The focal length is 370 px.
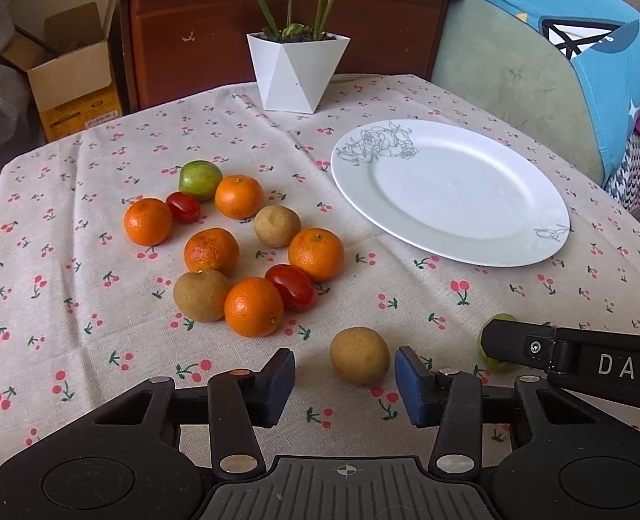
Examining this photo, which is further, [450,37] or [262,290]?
[450,37]

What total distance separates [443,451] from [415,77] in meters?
0.562

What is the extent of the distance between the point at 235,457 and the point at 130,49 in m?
0.420

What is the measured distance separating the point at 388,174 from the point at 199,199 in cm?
15.1

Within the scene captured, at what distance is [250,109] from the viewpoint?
383mm

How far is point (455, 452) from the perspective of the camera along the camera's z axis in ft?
0.200

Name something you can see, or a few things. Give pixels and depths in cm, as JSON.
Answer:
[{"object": "smaller tomato", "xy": [182, 207], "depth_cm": 23.6}, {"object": "green fruit", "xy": [200, 179], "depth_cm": 24.2}, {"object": "brown kiwi", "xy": [360, 354], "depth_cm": 16.0}, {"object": "red tomato", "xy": [291, 287], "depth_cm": 19.2}]

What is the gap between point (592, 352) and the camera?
0.277 ft

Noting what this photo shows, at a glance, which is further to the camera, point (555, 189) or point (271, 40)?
point (271, 40)

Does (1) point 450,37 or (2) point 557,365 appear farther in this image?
(1) point 450,37

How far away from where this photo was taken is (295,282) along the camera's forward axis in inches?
7.60

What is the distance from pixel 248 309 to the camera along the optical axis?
168 millimetres

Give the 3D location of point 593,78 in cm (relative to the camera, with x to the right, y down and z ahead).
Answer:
(32.3, -22.3, 31.5)

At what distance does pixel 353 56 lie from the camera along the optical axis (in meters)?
0.459

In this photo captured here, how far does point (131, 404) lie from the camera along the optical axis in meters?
0.082

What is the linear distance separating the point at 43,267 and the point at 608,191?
63.8 cm

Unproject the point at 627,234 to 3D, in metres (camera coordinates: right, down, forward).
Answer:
(0.308, -0.028, 0.277)

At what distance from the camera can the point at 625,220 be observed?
0.292m
